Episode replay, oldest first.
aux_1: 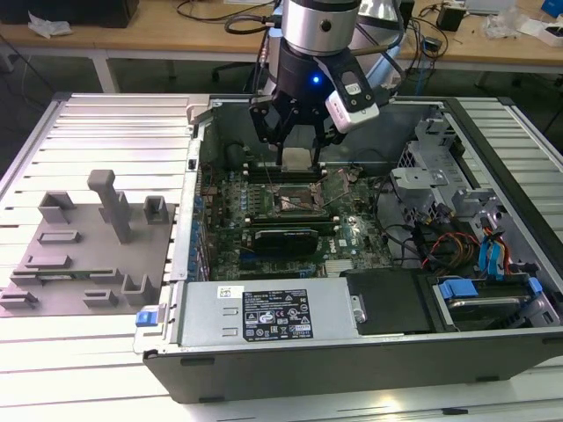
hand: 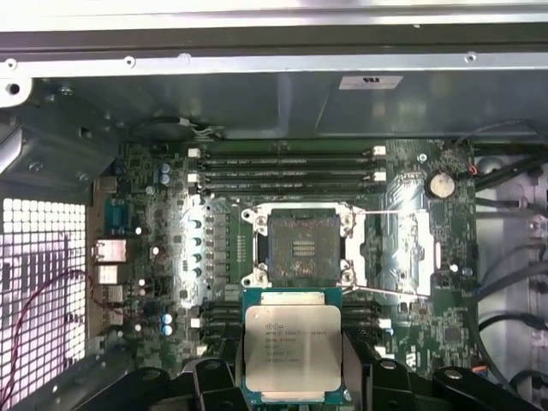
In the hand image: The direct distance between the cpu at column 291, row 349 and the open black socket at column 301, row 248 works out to 14cm.
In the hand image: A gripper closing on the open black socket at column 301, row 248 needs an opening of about 7cm.
